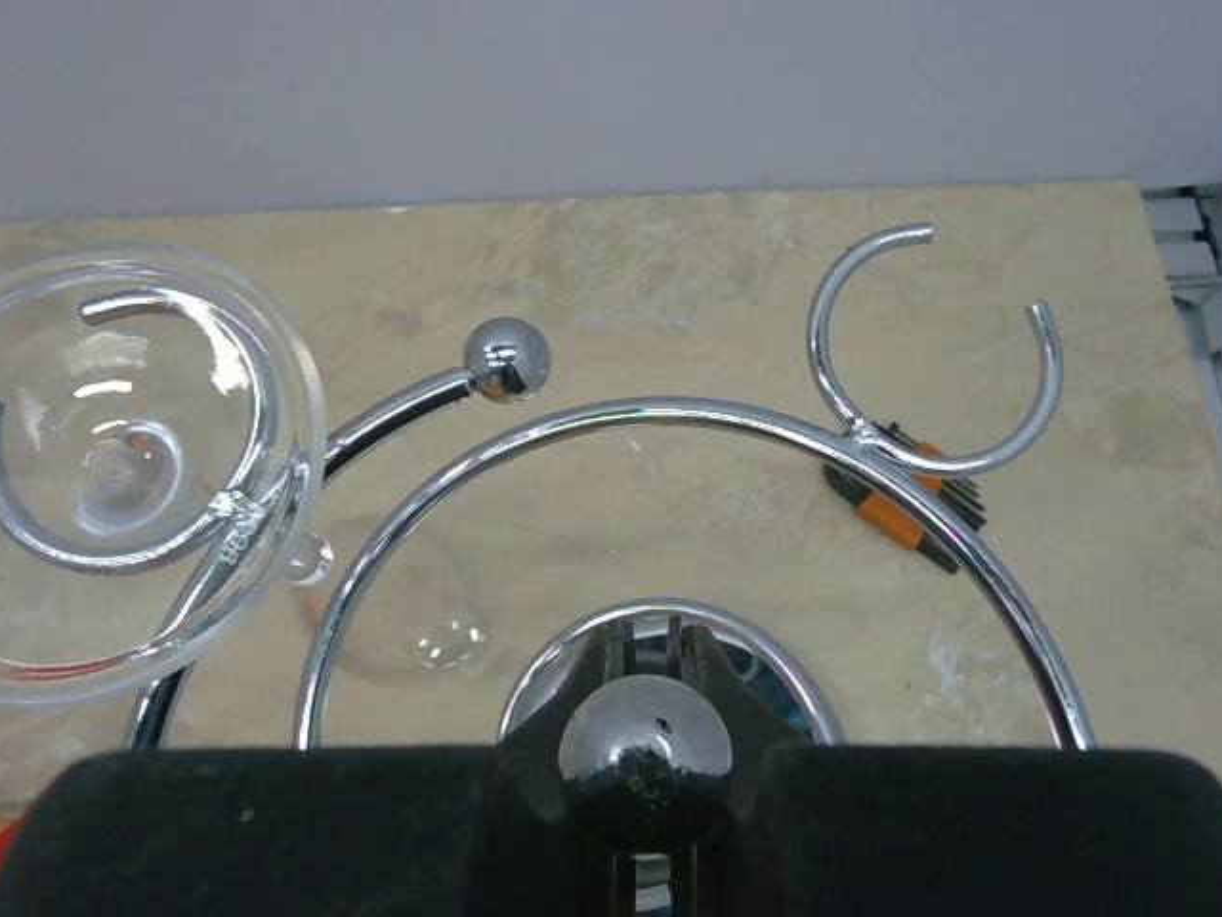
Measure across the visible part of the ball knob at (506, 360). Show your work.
Physical size ≈ 1.3 cm
Endpoints: (506, 318), (506, 402)
Size in pixels = 402 - 318 = 84 px
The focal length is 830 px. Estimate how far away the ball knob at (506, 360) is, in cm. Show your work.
Depth = focal length · physical size / size in pixels = 830 · 1.3 / 84 = 12.8 cm
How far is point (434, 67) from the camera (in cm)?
36.2
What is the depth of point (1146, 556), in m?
0.386
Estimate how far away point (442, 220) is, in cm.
43.8
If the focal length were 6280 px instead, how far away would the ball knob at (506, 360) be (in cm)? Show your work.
Depth = focal length · physical size / size in pixels = 6280 · 1.3 / 84 = 97.2 cm
